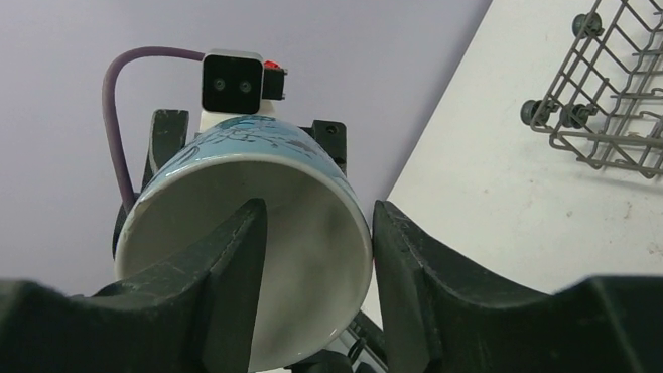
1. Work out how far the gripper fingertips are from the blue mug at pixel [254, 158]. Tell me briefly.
Straight-line range from the fingertips to the blue mug at pixel [254, 158]: 33 millimetres.
